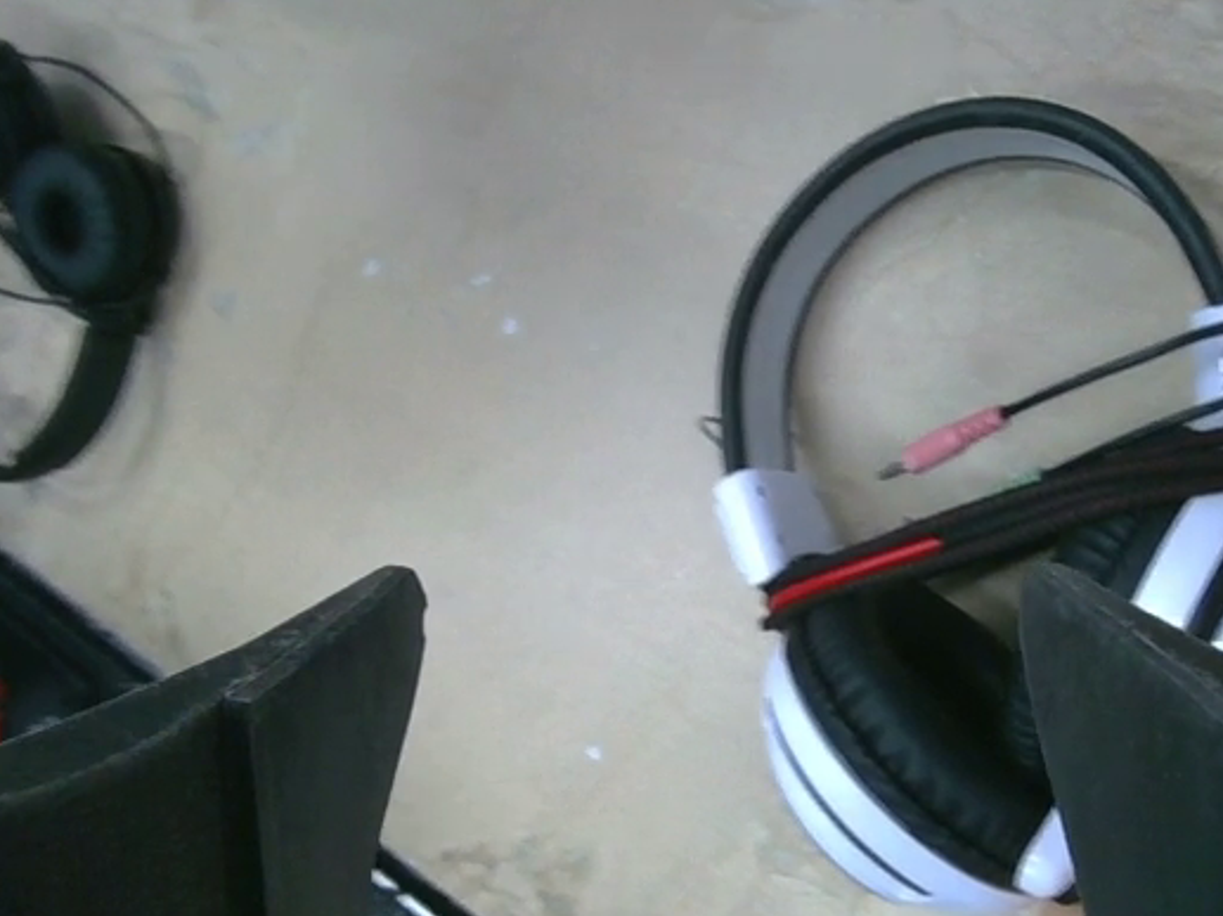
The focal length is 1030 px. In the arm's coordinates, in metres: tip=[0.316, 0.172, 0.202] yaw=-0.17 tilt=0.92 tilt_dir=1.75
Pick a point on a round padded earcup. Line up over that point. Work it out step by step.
Round padded earcup: at (902, 673)
Spot straight below the gripper: (921, 513)
Gap right in the picture ≈ -0.002 m
Gap up in the picture ≈ -0.038 m
Picture right, in the arm's axes = (cos(yaw), sin(yaw)) = (cos(-0.17), sin(-0.17)) = (0.986, -0.169)
Picture up, in the arm's axes = (-sin(yaw), cos(yaw)) = (0.169, 0.986)
Move = gap right * picture right + gap up * picture up = -0.002 * (0.986, -0.169) + (-0.038) * (0.169, 0.986) = (-0.008, -0.037) m
Target = tip + move = (0.316, 0.172) + (-0.008, -0.037) = (0.308, 0.135) m
Length of the move = sqrt((-0.008)^2 + (-0.037)^2) = 0.038 m
Lined up already (within 0.02 m)? 0.038 >= 0.02, so no
